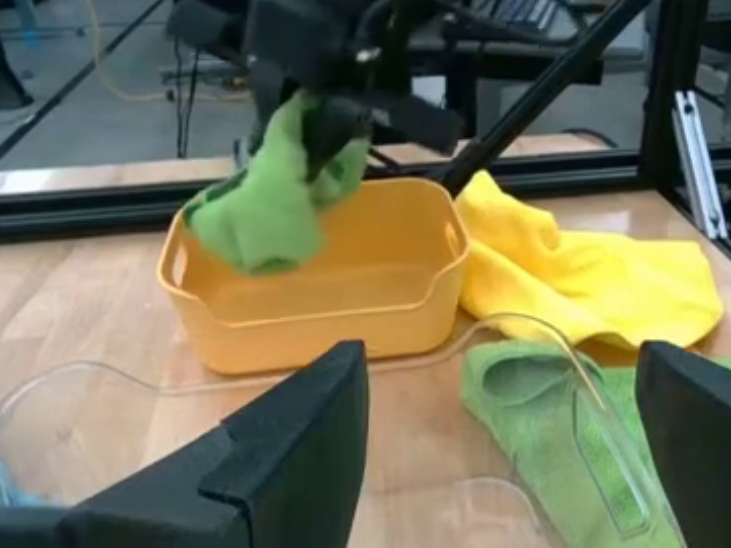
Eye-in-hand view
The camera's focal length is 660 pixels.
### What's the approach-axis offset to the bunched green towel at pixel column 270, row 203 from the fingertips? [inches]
12

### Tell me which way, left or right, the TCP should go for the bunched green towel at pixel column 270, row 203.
left

